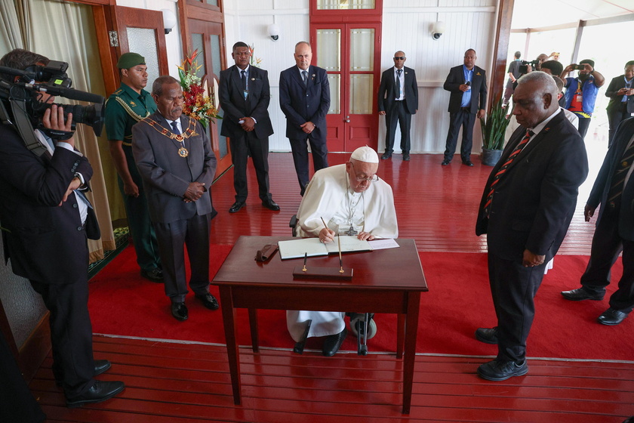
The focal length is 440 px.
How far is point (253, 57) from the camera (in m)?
7.83
